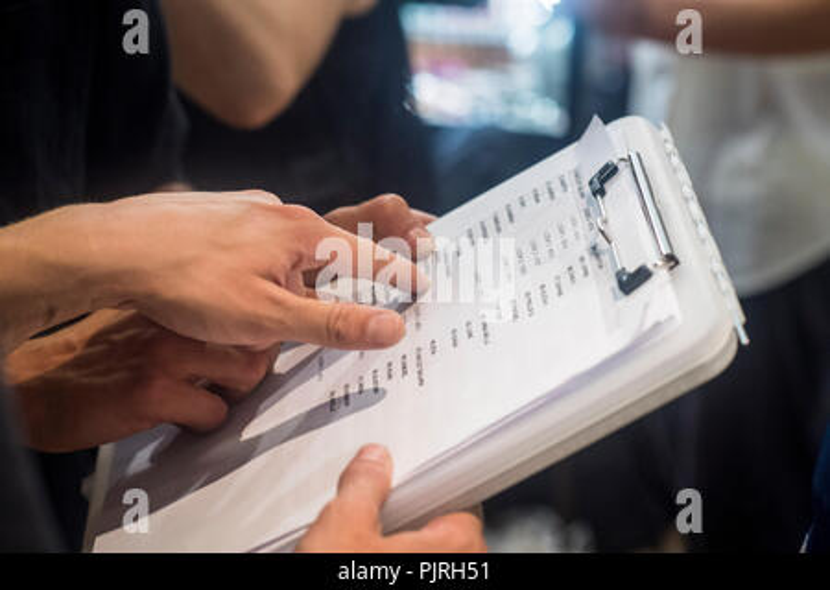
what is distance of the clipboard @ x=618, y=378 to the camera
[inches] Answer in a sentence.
The estimated depth of the clipboard @ x=618, y=378 from the camera is 19.7 inches.
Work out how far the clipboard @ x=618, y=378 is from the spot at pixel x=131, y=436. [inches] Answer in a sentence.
From the clipboard @ x=618, y=378 to the spot at pixel x=131, y=436 it is 10.2 inches.
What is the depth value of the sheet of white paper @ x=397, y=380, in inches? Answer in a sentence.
The camera's distance to the sheet of white paper @ x=397, y=380 comes out to 22.1 inches.
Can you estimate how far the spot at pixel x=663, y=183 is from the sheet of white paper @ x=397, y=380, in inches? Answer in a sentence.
The 3D distance between the sheet of white paper @ x=397, y=380 and the spot at pixel x=663, y=183 comes to 5.8 inches.
